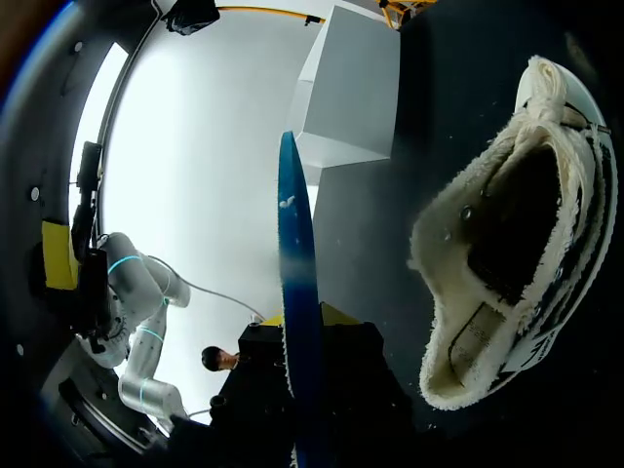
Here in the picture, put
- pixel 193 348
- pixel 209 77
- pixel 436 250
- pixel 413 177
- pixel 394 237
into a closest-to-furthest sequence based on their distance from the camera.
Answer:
pixel 436 250, pixel 413 177, pixel 394 237, pixel 209 77, pixel 193 348

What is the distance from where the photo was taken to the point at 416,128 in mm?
230

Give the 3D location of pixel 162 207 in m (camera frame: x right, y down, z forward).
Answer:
(-1.077, -0.175, 1.178)

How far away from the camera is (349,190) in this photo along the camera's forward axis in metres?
0.43

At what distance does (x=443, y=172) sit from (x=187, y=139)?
1493mm

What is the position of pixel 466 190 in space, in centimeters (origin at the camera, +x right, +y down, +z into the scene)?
(7.5, -2.0, 7.9)

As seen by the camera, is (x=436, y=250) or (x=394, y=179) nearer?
(x=436, y=250)

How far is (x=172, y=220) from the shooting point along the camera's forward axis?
3.996 ft

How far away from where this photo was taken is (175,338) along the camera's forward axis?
48.74 inches

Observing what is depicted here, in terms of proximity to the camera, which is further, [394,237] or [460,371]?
[394,237]

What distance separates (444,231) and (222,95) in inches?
62.15

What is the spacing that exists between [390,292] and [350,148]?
22.0 centimetres

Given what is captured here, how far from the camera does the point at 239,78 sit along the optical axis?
1.12 metres

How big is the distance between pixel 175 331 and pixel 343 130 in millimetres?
1761

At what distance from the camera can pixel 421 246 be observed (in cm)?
10.1

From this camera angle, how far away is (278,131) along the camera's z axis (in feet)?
4.28

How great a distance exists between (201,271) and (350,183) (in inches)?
52.47

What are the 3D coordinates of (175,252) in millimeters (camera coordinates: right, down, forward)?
(-1010, 149, 1258)

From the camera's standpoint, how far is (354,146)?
0.28 meters

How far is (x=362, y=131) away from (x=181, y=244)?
4.716 feet

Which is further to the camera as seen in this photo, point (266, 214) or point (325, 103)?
point (266, 214)

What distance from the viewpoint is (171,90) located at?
0.98 m

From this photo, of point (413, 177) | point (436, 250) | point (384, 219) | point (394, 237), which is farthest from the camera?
point (384, 219)
